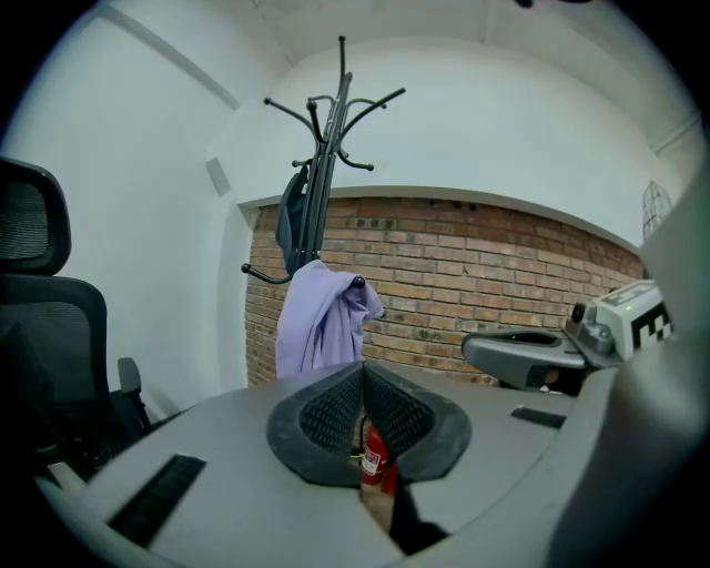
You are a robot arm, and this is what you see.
Question: What is the distance between pixel (320, 219) and the black coat rack at pixel (326, 156), measured point to point? I need it in cm.
Answer: About 15.7 centimetres apart.

Question: Which one's nearer, pixel (438, 303) or the black coat rack at pixel (326, 156)?
Answer: The black coat rack at pixel (326, 156), it seems.

Question: Any idea how far pixel (300, 205) is from pixel (233, 348)? I need it in cm.
Answer: About 103.2 centimetres apart.

Question: I want to know how far pixel (250, 201) is from the camera. I need it in cm.
Answer: 80.2 centimetres.

Question: Is the camera more than 100 centimetres away from pixel (371, 141)? Answer yes or no.
Answer: no

Question: From the camera, how far is pixel (233, 348)? I need it in cm.
Answer: It's roughly 88.4 centimetres from the lens.

Question: Tell me how far into the scene pixel (300, 205) sits, measured from the camera. I need it in cm.
Answer: Somewhere near 36.3 centimetres.

Question: Hey, which is nearer the camera, pixel (320, 219) or pixel (452, 149)?
Answer: Should be pixel (320, 219).

